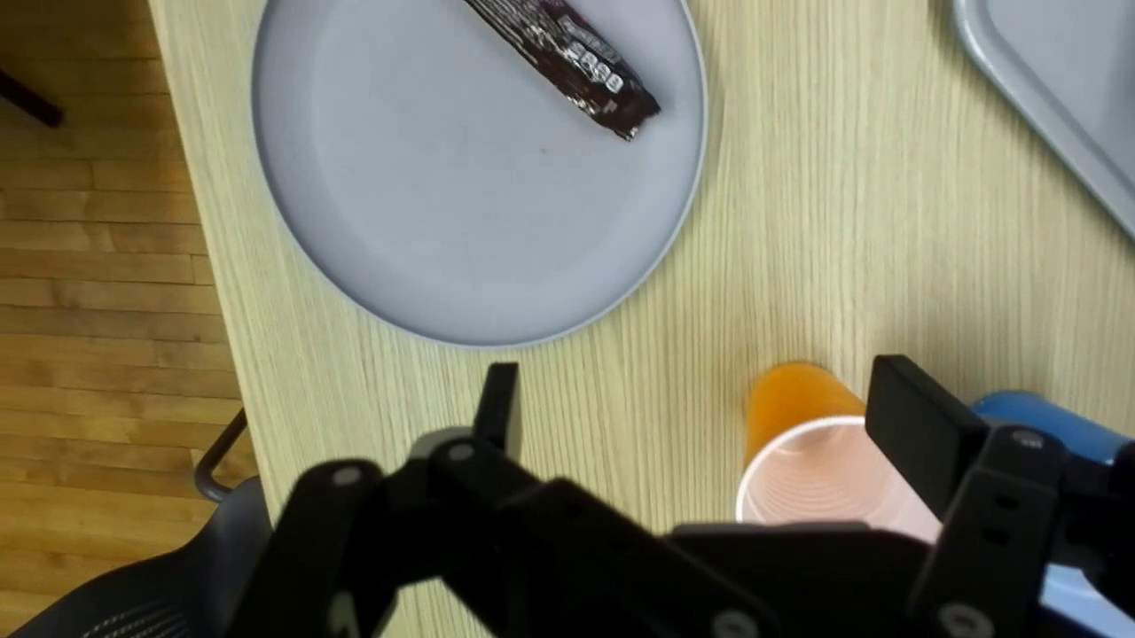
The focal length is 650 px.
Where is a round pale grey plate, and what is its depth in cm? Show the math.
Position in the image: (479, 213)
Endpoints: (265, 173), (699, 173)
Size in pixels = 699 - 265 = 434 px
True size ≈ 25.9 cm
Distance from the camera = focal length × true size / size in pixels = 650 × 25.9 / 434 = 38.8 cm
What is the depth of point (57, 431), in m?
1.545
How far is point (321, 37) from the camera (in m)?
0.380
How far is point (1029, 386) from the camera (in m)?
0.368
